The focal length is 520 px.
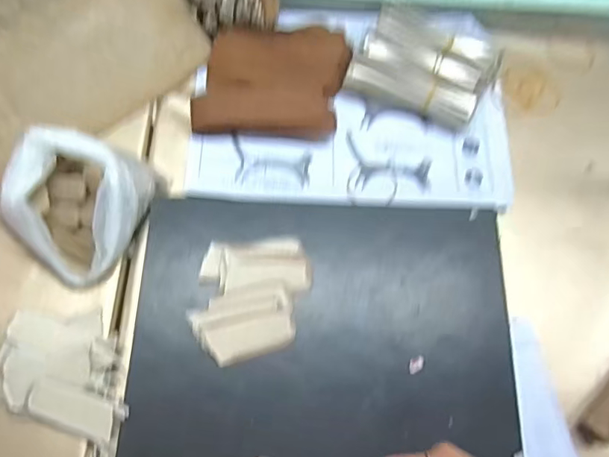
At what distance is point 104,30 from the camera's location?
50.5 centimetres

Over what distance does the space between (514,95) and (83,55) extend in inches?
16.73

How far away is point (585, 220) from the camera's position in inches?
19.88

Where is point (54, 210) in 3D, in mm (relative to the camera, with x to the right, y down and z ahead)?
(-216, -15, 435)

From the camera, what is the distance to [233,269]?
421 mm

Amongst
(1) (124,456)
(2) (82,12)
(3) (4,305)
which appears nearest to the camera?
(1) (124,456)

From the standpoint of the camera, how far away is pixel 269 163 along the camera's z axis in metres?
0.50

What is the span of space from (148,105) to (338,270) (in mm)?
254

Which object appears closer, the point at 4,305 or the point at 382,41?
the point at 4,305

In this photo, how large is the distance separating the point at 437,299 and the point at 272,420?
167 millimetres

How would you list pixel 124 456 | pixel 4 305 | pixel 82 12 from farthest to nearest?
pixel 82 12 > pixel 4 305 > pixel 124 456

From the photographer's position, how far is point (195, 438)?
1.223ft

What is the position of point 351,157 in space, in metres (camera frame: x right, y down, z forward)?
(0.043, -0.065, 0.509)

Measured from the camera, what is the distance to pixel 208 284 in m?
0.42

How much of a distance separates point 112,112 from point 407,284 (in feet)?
1.06

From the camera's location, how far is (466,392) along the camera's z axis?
40.2 cm

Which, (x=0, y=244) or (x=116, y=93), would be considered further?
(x=116, y=93)

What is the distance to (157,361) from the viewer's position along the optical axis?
0.39m

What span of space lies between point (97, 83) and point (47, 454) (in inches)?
13.39

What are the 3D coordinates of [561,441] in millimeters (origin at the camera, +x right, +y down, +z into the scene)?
(197, 166, 406)

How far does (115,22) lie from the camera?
1.669ft

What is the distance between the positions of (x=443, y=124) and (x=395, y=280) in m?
0.18
